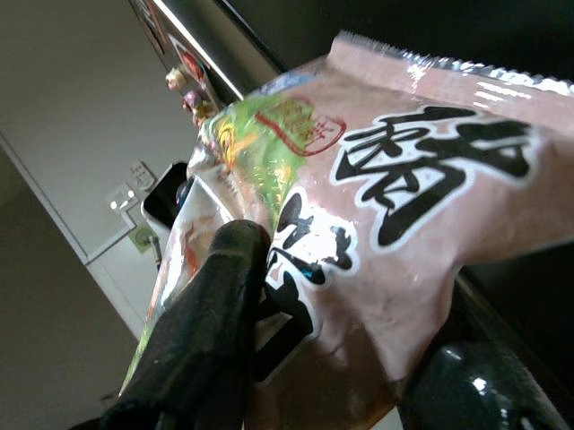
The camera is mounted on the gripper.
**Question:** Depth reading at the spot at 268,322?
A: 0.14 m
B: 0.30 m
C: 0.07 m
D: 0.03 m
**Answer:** C

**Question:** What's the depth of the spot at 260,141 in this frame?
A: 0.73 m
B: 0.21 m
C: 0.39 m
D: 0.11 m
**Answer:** D

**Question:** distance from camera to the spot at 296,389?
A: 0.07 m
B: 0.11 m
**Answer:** A

